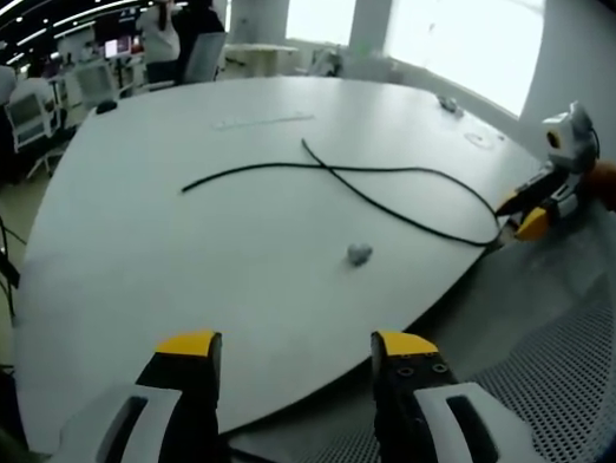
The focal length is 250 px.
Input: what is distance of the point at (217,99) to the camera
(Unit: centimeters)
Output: 71.8 centimeters
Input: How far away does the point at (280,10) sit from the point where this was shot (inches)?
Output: 114.6 inches
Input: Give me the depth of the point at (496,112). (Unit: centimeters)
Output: 156.6 centimeters
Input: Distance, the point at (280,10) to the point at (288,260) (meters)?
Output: 4.560 meters
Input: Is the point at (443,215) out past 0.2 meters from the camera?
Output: yes
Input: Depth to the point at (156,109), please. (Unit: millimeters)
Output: 631 millimeters
